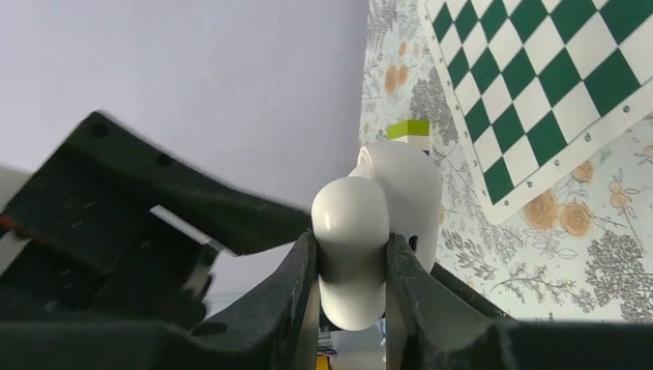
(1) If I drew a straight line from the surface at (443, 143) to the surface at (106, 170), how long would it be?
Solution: 0.418 m
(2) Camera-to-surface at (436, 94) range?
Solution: 0.561 m
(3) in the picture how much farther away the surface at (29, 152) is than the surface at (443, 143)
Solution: 0.223 m
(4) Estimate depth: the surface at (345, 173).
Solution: 0.929 m
